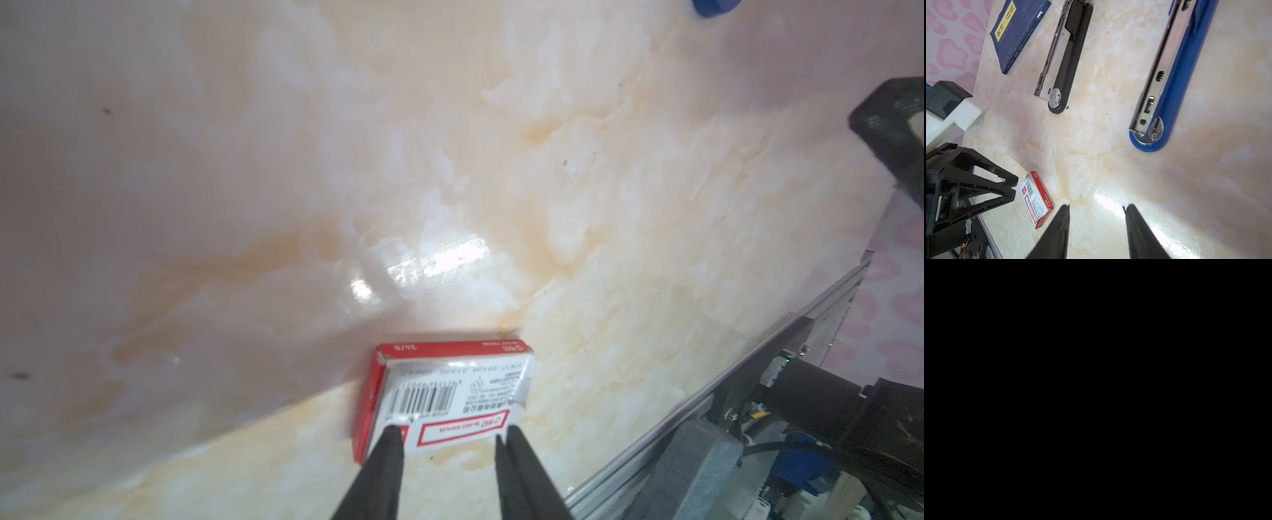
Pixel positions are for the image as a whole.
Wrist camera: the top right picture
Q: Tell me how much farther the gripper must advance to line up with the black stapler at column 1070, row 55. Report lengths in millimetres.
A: About 172 mm
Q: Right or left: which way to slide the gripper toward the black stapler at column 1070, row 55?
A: Left
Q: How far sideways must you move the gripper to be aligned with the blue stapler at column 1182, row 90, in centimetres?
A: Right: 7.7 cm
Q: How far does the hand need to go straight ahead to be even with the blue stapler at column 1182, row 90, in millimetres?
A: About 66 mm
